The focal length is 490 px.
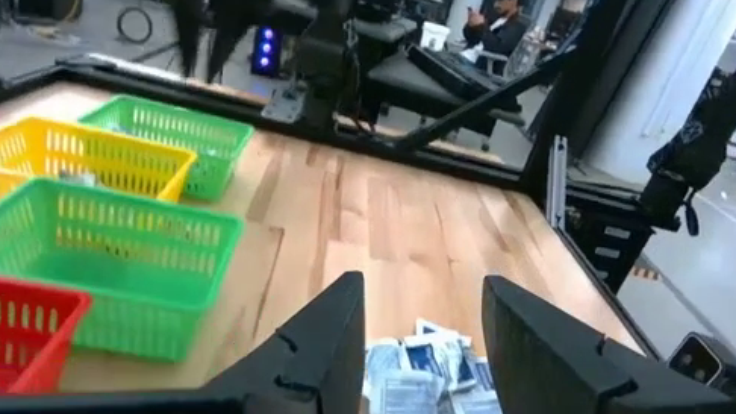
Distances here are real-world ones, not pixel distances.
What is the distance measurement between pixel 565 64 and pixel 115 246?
0.736 meters

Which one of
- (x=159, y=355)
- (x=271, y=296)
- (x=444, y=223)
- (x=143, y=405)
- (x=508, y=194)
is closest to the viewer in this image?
(x=143, y=405)

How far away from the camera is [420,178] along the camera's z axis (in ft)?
2.820

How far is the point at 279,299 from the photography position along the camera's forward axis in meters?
0.475

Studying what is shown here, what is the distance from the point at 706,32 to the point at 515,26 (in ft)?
4.555

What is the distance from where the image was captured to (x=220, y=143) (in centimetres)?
69.1

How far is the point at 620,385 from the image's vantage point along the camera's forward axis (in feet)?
0.197

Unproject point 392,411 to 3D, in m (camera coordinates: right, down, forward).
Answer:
(0.019, 0.152, 0.362)

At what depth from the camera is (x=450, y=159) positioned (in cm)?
91.4

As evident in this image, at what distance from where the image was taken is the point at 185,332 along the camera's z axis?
0.361m

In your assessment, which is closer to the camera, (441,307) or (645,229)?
(441,307)

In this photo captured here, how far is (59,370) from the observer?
322mm

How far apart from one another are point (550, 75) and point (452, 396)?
2.172 feet

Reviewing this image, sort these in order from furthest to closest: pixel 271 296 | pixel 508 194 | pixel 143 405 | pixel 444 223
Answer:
pixel 508 194, pixel 444 223, pixel 271 296, pixel 143 405

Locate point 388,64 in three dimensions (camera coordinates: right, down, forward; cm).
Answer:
(5.7, -39.1, 135.3)

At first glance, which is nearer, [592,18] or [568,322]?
[568,322]

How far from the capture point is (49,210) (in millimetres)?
435

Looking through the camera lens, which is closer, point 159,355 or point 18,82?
point 159,355

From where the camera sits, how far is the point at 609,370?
6.4 centimetres

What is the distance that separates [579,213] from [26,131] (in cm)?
85.3

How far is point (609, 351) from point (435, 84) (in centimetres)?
125.6

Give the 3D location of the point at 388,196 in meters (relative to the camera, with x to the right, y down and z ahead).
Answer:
(0.032, -0.016, 0.758)

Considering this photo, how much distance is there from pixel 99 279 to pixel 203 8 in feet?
0.811
